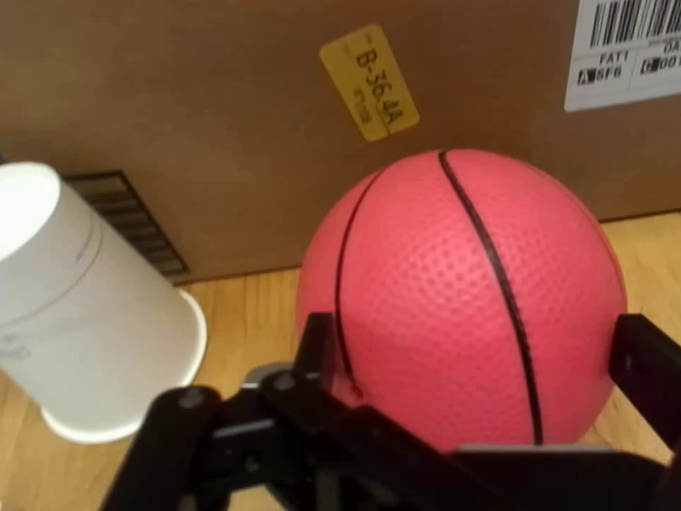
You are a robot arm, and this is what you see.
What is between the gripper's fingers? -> A pinkish-red ball with black lines is between the gripper's fingers.
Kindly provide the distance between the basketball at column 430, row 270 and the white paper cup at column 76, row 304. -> The distance is about 5.8 inches.
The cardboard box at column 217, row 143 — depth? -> Estimated at 9.1 inches.
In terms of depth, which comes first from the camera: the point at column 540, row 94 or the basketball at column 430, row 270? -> The basketball at column 430, row 270 sits closer.
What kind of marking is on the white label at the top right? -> A black barcode with printed text
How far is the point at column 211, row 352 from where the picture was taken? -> 11.0 inches.
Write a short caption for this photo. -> Robot gripper at a toy basketball
